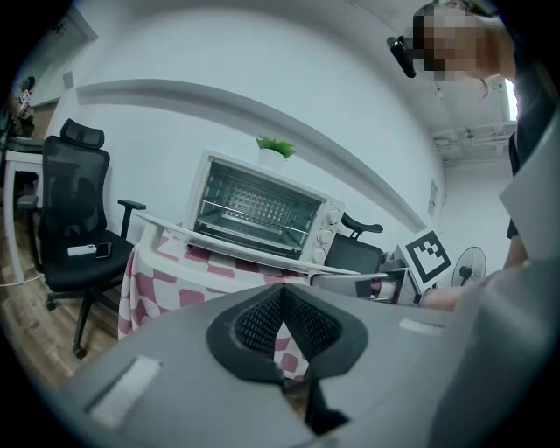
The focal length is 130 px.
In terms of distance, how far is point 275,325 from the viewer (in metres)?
0.089

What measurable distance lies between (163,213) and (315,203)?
93.9cm

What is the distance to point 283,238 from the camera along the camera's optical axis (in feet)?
1.562

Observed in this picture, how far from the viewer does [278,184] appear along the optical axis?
33.4 cm

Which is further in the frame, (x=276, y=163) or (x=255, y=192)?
(x=255, y=192)

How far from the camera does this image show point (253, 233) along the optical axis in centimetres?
43.4

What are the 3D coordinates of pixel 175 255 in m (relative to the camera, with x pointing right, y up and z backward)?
(-0.256, -0.080, -0.266)

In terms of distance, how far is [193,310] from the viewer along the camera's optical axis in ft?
0.201

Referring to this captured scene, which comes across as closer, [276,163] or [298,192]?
[298,192]

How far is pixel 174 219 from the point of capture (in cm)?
73.1

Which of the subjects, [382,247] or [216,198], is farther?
[382,247]

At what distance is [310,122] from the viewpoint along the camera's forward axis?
27.66 inches

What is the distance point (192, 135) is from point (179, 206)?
0.474 m

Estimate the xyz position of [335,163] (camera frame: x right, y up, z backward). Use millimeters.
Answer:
(433, 470, -954)

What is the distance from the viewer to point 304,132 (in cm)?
79.2

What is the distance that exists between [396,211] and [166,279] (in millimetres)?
1927

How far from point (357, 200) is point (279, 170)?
0.886 meters
